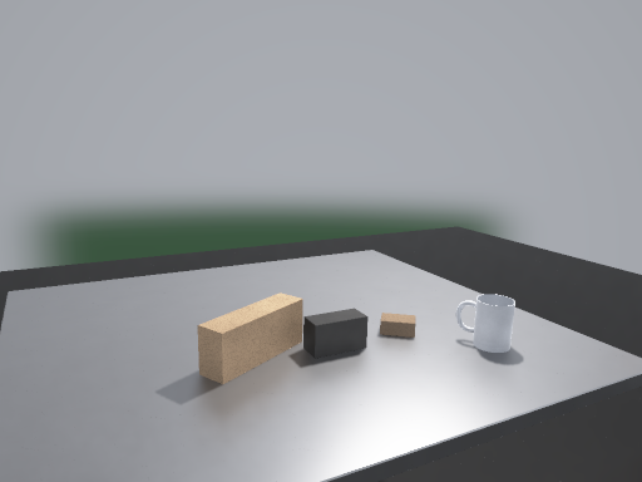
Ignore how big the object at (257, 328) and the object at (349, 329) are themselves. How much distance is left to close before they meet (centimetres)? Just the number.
2.0

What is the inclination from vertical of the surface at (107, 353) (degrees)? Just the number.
90

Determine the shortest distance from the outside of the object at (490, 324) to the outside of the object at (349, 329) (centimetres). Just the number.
19.9

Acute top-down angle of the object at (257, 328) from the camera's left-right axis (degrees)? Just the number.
55

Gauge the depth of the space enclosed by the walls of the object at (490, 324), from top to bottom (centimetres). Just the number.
9.0

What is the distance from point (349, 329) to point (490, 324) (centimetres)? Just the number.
27.5

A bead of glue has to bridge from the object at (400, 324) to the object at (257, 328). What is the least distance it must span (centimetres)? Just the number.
16.7

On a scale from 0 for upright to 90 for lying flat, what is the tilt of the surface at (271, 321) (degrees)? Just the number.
0

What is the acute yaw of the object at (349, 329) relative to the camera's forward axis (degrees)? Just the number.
63

